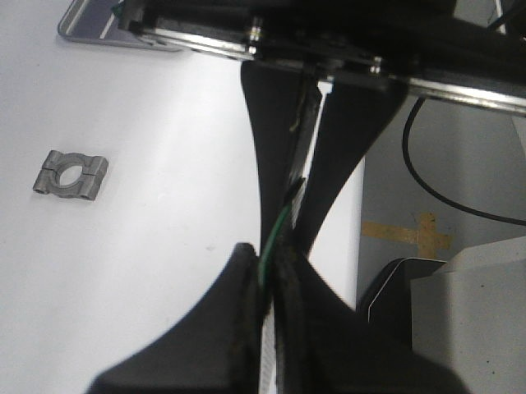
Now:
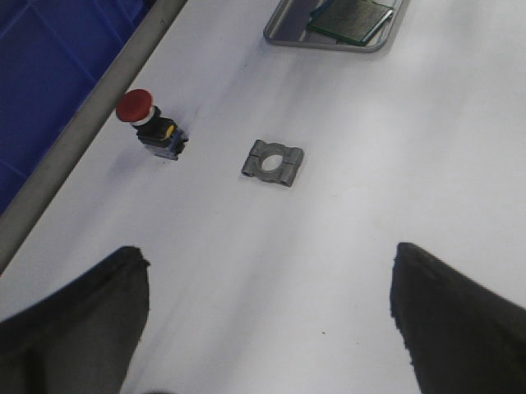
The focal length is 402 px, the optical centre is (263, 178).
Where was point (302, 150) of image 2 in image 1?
[104, 159]
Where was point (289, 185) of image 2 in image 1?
[92, 198]
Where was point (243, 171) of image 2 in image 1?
[35, 189]
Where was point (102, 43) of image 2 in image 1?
out of view
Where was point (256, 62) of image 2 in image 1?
[51, 61]
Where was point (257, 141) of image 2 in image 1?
[52, 152]
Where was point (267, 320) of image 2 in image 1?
[69, 358]
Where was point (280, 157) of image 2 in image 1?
[80, 168]
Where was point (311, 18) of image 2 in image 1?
[113, 12]
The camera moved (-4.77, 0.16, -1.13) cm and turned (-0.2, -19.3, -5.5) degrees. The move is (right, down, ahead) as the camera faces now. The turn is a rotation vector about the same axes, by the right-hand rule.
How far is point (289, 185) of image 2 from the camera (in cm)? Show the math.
Same point in image 1: (92, 198)
Lens distortion: small
With the camera's turn undone = (92, 198) rotated by (0.2, 19.3, 5.5) degrees = (236, 186)
Parallax in x = 236 - 289 = -53 px
Pixels from centre = 236 - 263 = -27 px
Depth = (focal length * move right - pixels from centre * move ahead) / parallax = (402 * (-4.77) - (-27) * (-1.13)) / (-53) = (-1917.54 - 30.51) / (-53) = -1948.05 / (-53) = 36.8 cm
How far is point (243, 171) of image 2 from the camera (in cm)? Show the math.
Same point in image 1: (35, 189)
Lens distortion: small
With the camera's turn undone = (35, 189) rotated by (0.2, 19.3, 5.5) degrees = (190, 173)
Parallax in x = 190 - 243 = -53 px
Pixels from centre = 190 - 263 = -73 px
Depth = (focal length * move right - pixels from centre * move ahead) / parallax = (402 * (-4.77) - (-73) * (-1.13)) / (-53) = (-1917.54 - 82.49) / (-53) = -2000.03 / (-53) = 37.7 cm
